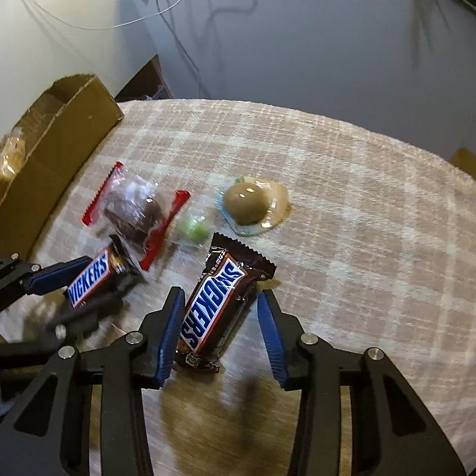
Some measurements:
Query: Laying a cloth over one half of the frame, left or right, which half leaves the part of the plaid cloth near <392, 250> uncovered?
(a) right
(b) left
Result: b
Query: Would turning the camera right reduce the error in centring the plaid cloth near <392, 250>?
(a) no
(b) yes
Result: b
